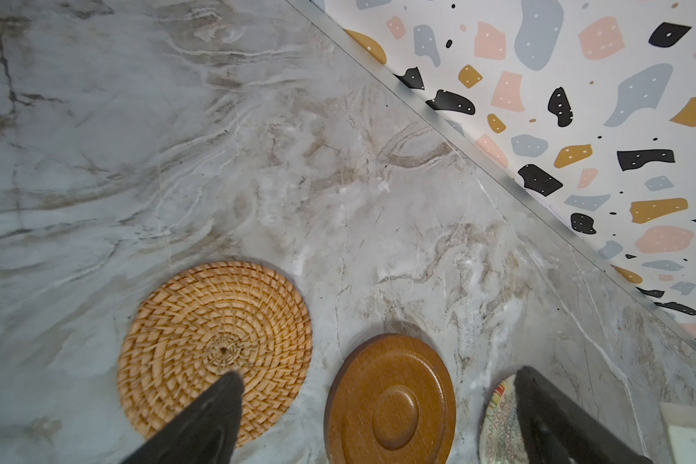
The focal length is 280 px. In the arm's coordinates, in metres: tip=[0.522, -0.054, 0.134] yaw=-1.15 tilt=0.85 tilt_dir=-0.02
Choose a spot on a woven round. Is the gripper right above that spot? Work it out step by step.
Woven round: pixel (223, 318)
Spot straight below the gripper: (301, 353)
Error right in the image ≈ -0.052 m
Error up in the image ≈ 0.022 m
Image right, in the arm's axes = (cos(yaw), sin(yaw)) = (cos(-1.15), sin(-1.15)) = (0.408, -0.913)
Image up, in the arm's axes = (-sin(yaw), cos(yaw)) = (0.913, 0.408)
Move = error right · image right + error up · image up = -0.052 · (0.408, -0.913) + 0.022 · (0.913, 0.408) = (-0.001, 0.056) m
Target = tip + move = (0.522, -0.054) + (-0.001, 0.056) = (0.521, 0.002) m
Distance to move = √((-0.001)² + 0.056²) = 0.056 m
Lined up (within 0.02 m)? 0.056 ≥ 0.02, so no
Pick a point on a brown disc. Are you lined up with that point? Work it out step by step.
Brown disc: pixel (391, 403)
Spot straight below the gripper: (301, 353)
Error right in the image ≈ 0.070 m
Error up in the image ≈ -0.038 m
Image right, in the arm's axes = (cos(yaw), sin(yaw)) = (cos(-1.15), sin(-1.15)) = (0.408, -0.913)
Image up, in the arm's axes = (-sin(yaw), cos(yaw)) = (0.913, 0.408)
Move = error right · image right + error up · image up = 0.070 · (0.408, -0.913) + (-0.038) · (0.913, 0.408) = (-0.006, -0.079) m
Target = tip + move = (0.522, -0.054) + (-0.006, -0.079) = (0.516, -0.133) m
Distance to move = √((-0.006)² + (-0.079)²) = 0.079 m
Lined up (within 0.02 m)? 0.079 ≥ 0.02, so no
